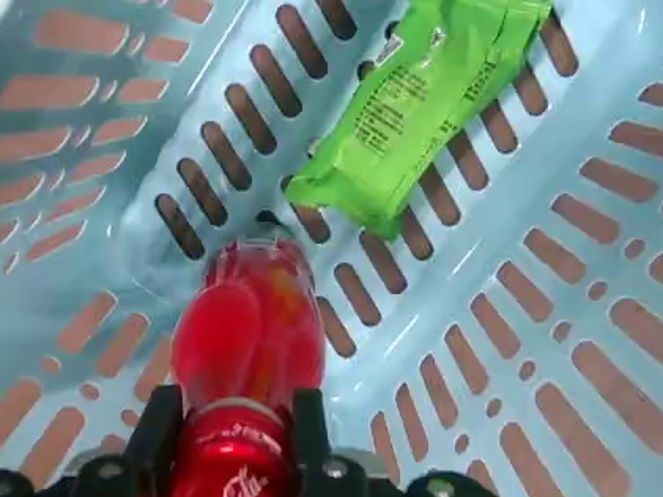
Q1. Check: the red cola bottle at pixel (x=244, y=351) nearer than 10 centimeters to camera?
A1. No

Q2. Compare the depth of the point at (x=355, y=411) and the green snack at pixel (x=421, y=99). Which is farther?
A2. point at (x=355, y=411)

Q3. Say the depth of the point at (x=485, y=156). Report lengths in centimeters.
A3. 29.7

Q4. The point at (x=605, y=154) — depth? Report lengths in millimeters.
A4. 269

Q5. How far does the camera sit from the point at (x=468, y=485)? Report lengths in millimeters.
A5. 108

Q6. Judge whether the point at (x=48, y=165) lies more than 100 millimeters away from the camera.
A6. Yes

